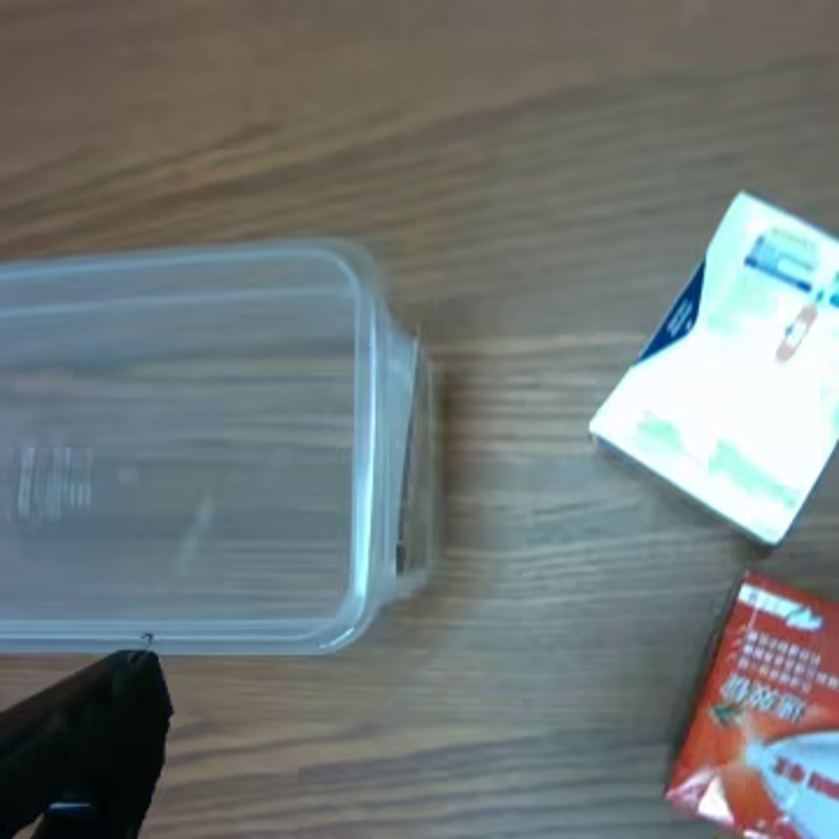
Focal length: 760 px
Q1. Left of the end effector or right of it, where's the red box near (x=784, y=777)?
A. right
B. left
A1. A. right

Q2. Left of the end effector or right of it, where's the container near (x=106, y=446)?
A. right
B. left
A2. B. left

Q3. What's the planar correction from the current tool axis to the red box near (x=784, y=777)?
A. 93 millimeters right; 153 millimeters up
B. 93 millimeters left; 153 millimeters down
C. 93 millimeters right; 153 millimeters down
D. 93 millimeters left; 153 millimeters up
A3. C. 93 millimeters right; 153 millimeters down

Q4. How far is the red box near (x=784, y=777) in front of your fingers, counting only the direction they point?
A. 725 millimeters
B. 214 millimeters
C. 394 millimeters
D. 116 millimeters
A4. D. 116 millimeters

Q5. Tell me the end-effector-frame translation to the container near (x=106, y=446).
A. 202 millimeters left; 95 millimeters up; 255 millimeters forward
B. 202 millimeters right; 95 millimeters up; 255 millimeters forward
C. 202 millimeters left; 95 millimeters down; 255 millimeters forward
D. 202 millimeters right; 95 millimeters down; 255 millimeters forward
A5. C. 202 millimeters left; 95 millimeters down; 255 millimeters forward

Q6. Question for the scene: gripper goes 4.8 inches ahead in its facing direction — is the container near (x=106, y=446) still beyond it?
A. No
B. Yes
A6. B. Yes

